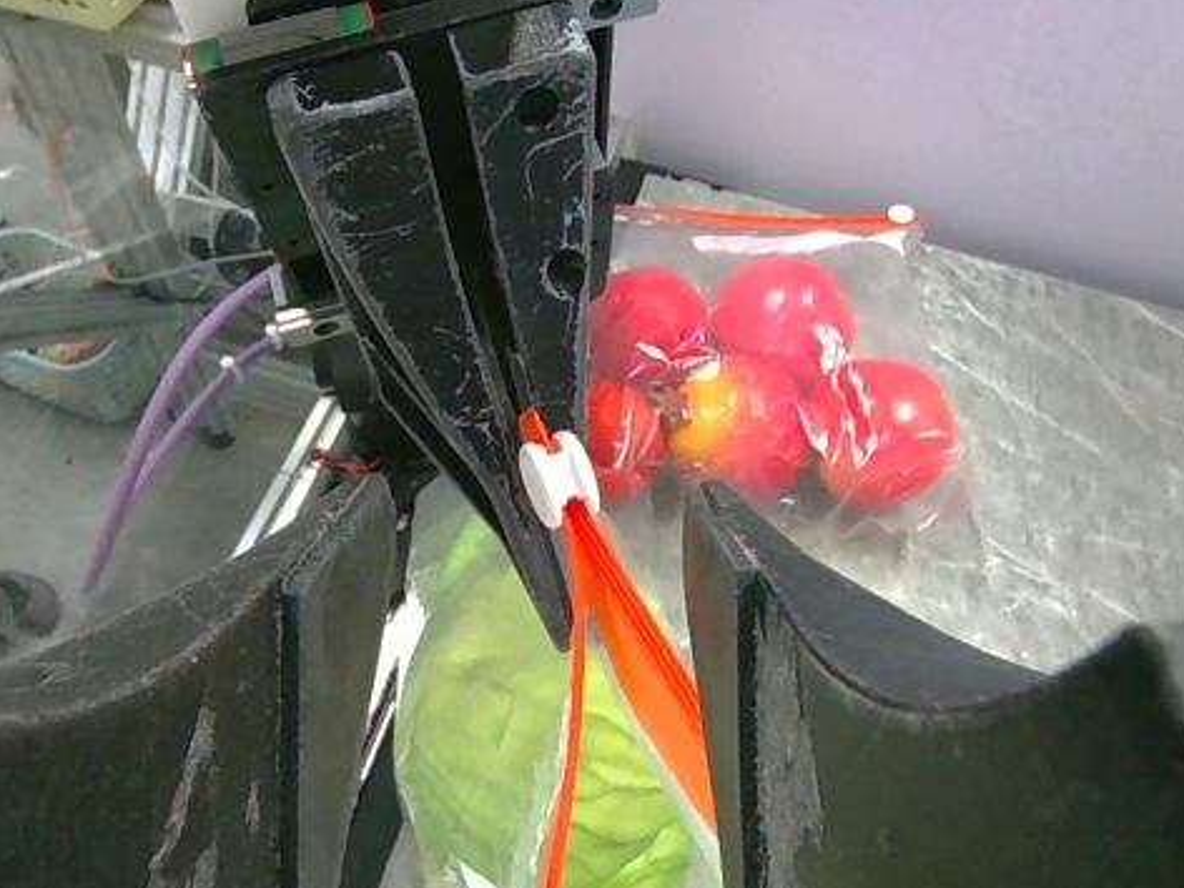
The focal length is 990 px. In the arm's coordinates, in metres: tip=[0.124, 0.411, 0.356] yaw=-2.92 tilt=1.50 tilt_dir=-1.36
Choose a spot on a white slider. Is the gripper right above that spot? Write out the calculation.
White slider: pixel (560, 475)
Where the gripper would land: (537, 636)
Gap right in the image ≈ 0.003 m
Gap up in the image ≈ 0.016 m
Image right, in the arm's axes = (cos(yaw), sin(yaw)) = (cos(-2.92), sin(-2.92)) = (-0.976, -0.220)
Image up, in the arm's axes = (-sin(yaw), cos(yaw)) = (0.220, -0.976)
Move = gap right × image right + gap up × image up = 0.003 × (-0.976, -0.220) + 0.016 × (0.220, -0.976) = (0.001, -0.016) m
New position = tip + move = (0.124, 0.411) + (0.001, -0.016) = (0.125, 0.395) m
Length of the move = √(0.001² + (-0.016)²) = 0.016 m
Lined up (within 0.02 m)? 0.016 < 0.02, so yes
